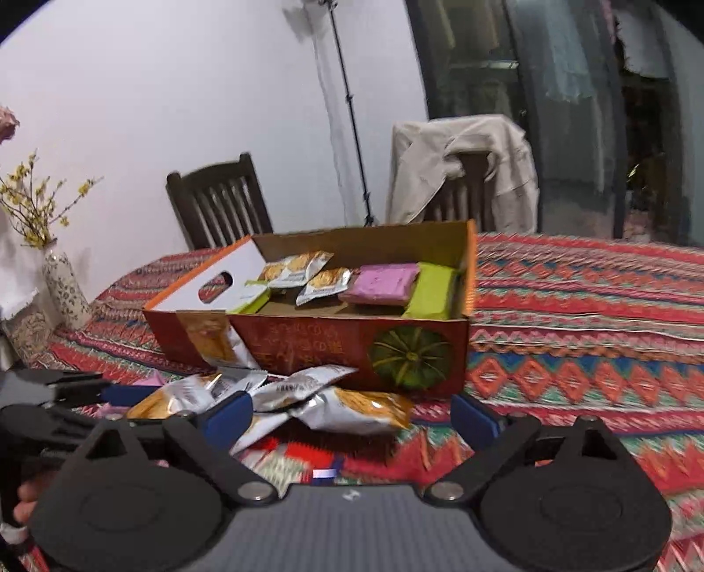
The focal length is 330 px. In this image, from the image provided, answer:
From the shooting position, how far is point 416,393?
23.2cm

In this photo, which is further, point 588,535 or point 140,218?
point 140,218

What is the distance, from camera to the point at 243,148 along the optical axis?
1.063 metres

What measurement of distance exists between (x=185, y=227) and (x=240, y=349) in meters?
0.823

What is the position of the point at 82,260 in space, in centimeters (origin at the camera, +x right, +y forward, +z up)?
(-66.0, 58.4, 14.0)

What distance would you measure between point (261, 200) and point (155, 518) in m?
1.235

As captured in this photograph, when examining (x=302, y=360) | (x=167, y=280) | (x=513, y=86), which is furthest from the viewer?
(x=513, y=86)

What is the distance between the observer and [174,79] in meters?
0.715

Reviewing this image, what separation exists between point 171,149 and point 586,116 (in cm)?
231.9

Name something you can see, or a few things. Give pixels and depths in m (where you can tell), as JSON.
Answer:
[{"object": "silver-and-gold packet", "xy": [357, 412], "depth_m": 0.188}, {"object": "vase", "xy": [66, 291]}, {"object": "pink packet", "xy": [383, 282], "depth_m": 0.359}, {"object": "open red cardboard box", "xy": [308, 348], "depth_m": 0.242}, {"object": "patterned red cloth", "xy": [572, 335], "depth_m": 0.252}]

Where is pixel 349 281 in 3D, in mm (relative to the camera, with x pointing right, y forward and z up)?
(-5, 392, 44)

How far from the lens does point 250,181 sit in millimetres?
1094

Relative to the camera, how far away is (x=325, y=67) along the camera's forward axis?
1335 millimetres

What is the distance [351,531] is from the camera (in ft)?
0.149

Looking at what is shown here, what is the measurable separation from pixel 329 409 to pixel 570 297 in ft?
0.943

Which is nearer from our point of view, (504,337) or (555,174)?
(504,337)

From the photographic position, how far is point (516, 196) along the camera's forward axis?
955 millimetres

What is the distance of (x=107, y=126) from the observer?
56.4 centimetres
